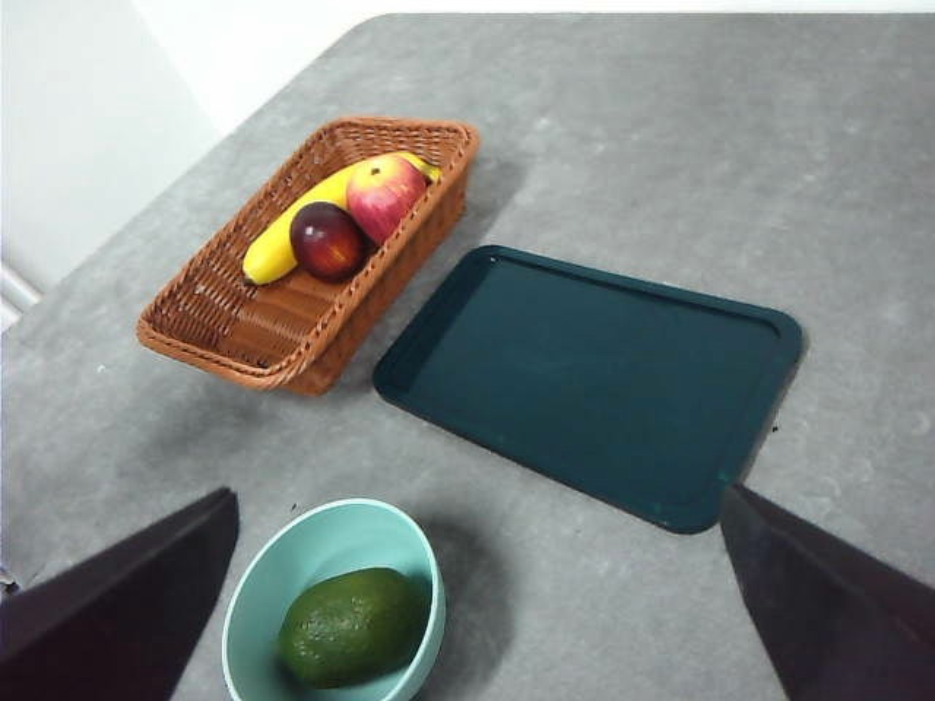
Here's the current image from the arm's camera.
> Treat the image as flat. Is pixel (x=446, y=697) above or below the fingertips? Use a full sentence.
In the image, pixel (x=446, y=697) is below the fingertips.
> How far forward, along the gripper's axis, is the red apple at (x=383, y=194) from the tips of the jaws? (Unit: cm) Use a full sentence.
Along the gripper's pointing direction, the red apple at (x=383, y=194) lies ahead of the fingertips by 44 cm.
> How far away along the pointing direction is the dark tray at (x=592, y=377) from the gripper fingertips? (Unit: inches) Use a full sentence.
Moving straight along its axis, the tool tip reaches the level of the dark tray at (x=592, y=377) after 12 in.
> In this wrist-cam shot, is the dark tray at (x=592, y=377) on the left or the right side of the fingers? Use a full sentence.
Compared with the jaws, the dark tray at (x=592, y=377) is off to the right.
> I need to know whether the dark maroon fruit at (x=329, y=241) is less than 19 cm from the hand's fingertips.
No
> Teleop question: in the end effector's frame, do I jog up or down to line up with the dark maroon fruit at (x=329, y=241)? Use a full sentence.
To aim directly at the dark maroon fruit at (x=329, y=241), the end effector must shift, in its own frame, down.
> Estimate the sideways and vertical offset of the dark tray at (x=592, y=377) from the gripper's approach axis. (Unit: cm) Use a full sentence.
The alignment correction needed for the dark tray at (x=592, y=377) in the gripper frame is 8 cm to the right and 10 cm down.
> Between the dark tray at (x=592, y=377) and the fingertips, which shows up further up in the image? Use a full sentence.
The dark tray at (x=592, y=377) is further up in the image.
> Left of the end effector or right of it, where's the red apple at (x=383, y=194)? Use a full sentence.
In the photo, the red apple at (x=383, y=194) is found to the left of the gripper.
